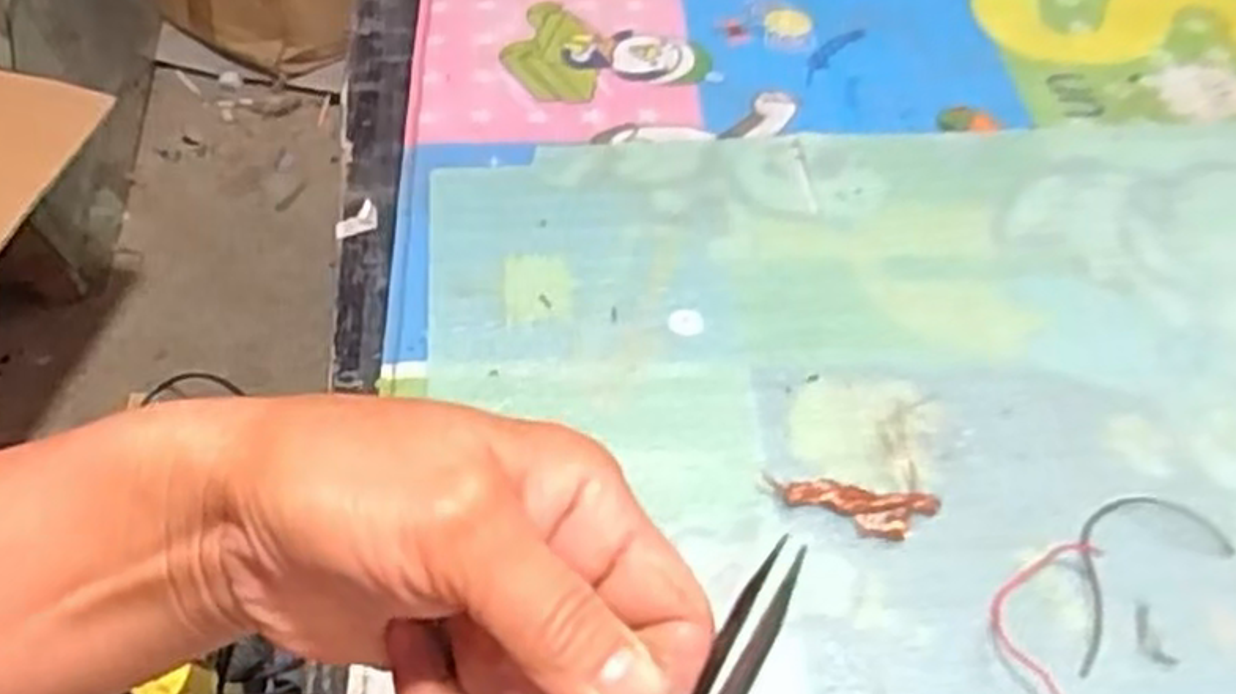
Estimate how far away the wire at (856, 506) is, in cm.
54.5
